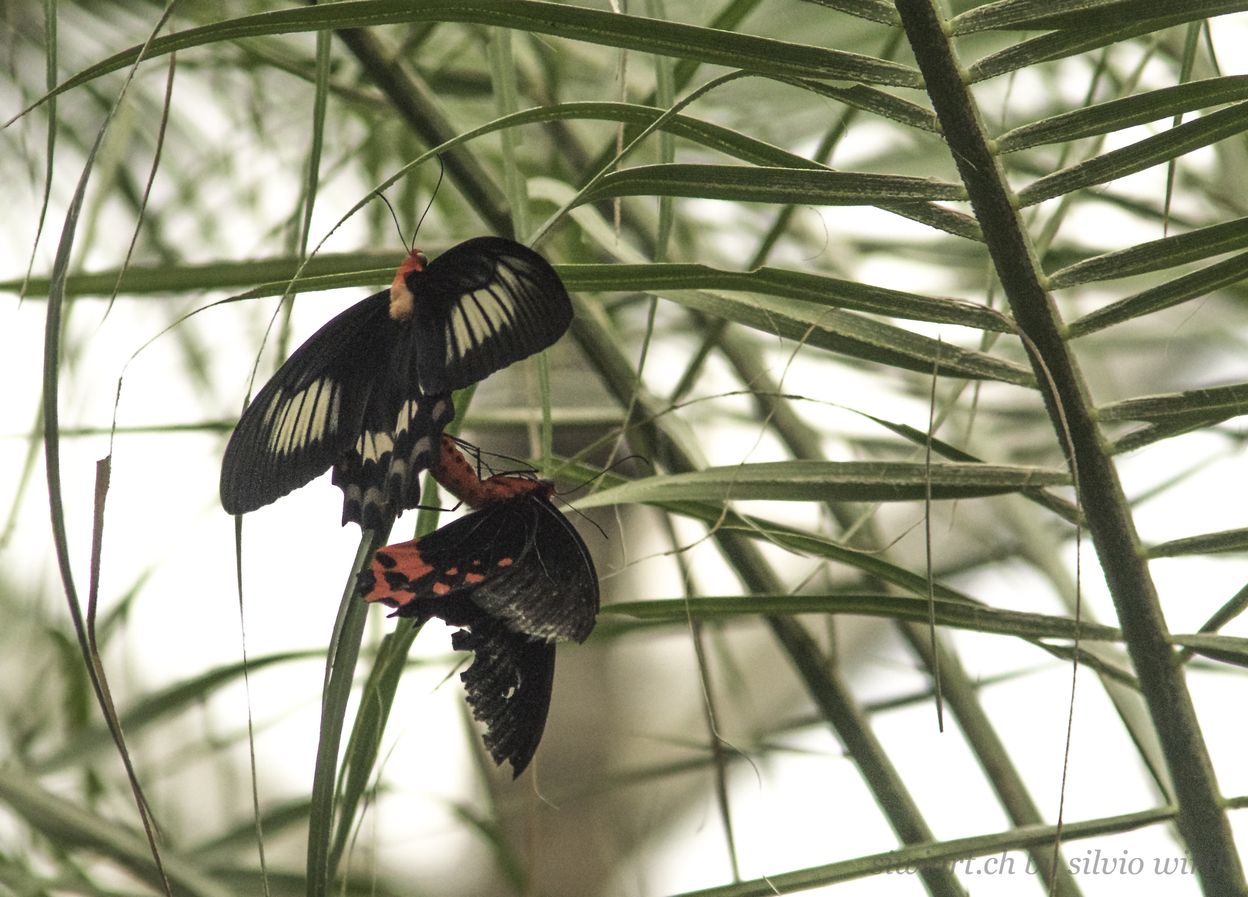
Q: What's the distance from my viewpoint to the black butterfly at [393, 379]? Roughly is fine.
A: 11 in
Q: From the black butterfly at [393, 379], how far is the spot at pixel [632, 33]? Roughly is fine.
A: 4 in
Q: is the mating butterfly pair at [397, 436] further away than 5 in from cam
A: yep
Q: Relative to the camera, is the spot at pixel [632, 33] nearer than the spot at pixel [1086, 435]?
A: yep
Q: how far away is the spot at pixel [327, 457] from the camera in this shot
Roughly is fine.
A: 11 in
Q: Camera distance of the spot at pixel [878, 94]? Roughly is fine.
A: 13 in
